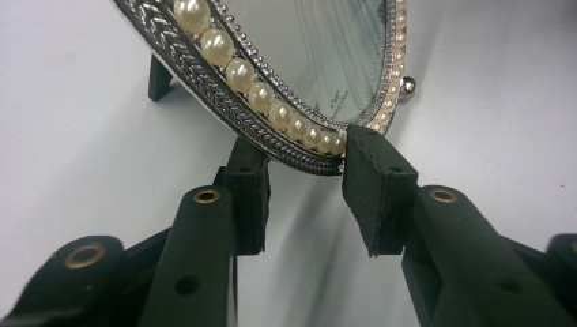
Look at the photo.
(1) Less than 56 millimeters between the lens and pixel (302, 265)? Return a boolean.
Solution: False
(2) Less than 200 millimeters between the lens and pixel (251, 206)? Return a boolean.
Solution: True
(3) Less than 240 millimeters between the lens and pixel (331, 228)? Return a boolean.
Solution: True
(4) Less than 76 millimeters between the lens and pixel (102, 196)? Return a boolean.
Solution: False
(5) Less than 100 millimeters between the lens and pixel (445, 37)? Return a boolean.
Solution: False
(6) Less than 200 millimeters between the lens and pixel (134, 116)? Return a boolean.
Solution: True
